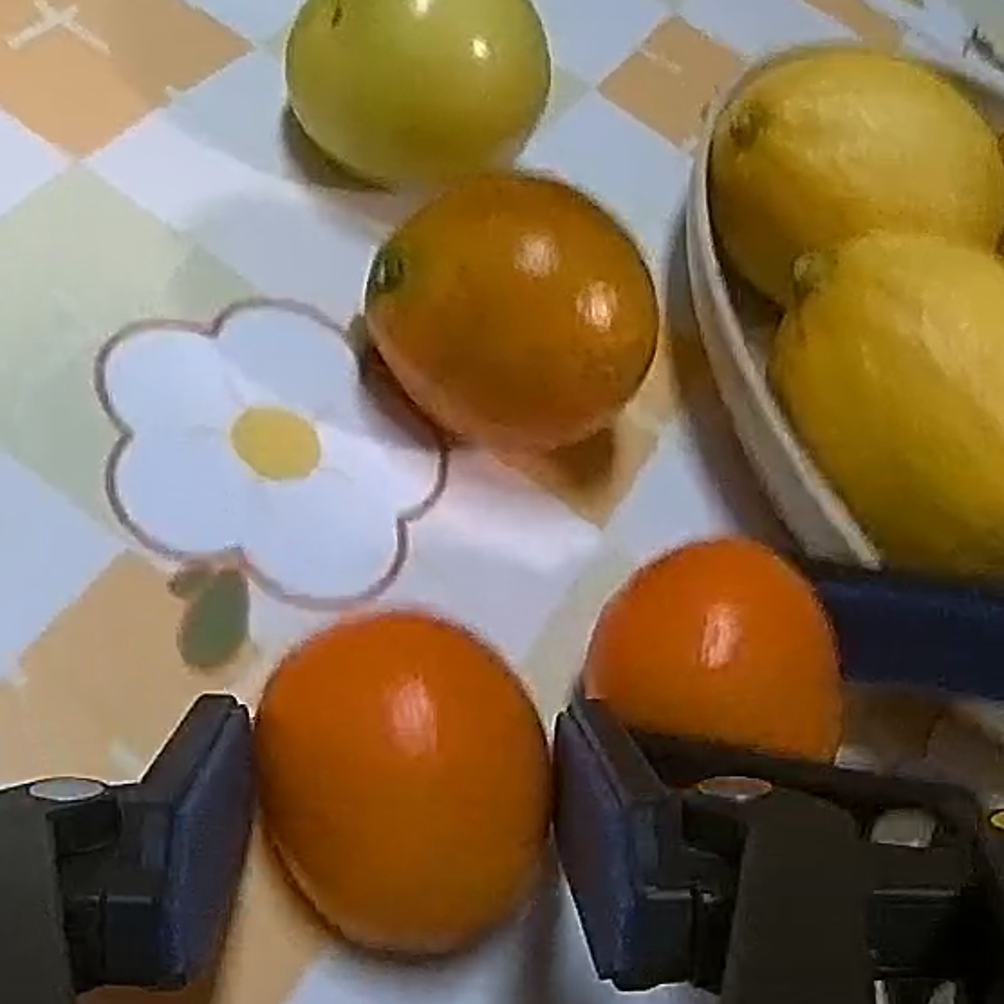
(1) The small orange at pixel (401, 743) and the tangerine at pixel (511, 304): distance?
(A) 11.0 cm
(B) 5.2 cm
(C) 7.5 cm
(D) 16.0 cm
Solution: C
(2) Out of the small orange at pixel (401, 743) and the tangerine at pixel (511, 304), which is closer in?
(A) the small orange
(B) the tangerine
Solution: A
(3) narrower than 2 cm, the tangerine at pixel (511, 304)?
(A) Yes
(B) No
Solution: B
